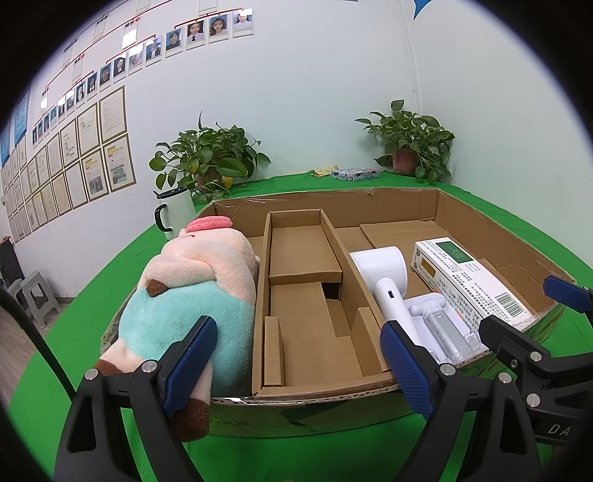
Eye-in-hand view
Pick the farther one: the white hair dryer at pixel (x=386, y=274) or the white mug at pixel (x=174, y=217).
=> The white mug
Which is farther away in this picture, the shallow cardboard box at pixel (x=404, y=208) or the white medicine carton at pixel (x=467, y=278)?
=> The shallow cardboard box
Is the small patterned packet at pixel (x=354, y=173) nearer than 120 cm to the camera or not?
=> Yes
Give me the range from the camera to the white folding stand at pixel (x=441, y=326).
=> 16.3 cm
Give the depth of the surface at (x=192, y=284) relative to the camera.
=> 13.0 cm
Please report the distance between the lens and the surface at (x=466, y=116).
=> 60.6 cm
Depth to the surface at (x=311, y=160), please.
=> 106.8 cm
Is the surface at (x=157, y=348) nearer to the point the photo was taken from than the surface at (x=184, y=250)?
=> Yes
